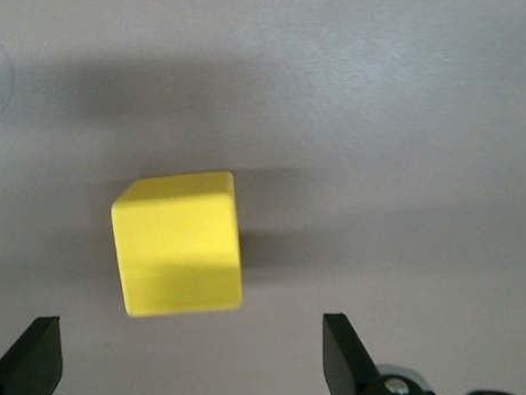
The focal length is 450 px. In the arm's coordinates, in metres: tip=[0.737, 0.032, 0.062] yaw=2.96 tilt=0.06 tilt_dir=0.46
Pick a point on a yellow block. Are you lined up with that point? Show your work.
Yellow block: at (176, 234)
Going straight down, the gripper lands at: (198, 293)
Gap right in the image: about -0.008 m
Gap up in the image: about 0.026 m
Image right, in the arm's axes = (cos(yaw), sin(yaw)) = (cos(2.96), sin(2.96)) = (-0.984, 0.181)
Image up, in the arm's axes = (-sin(yaw), cos(yaw)) = (-0.181, -0.984)
Move = gap right * image right + gap up * image up = -0.008 * (-0.984, 0.181) + 0.026 * (-0.181, -0.984) = (0.003, -0.027) m
Goal = tip + move = (0.737, 0.032) + (0.003, -0.027) = (0.740, 0.005) m
Distance to move = sqrt(0.003^2 + (-0.027)^2) = 0.027 m
Lined up (within 0.02 m)? 0.027 >= 0.02, so no
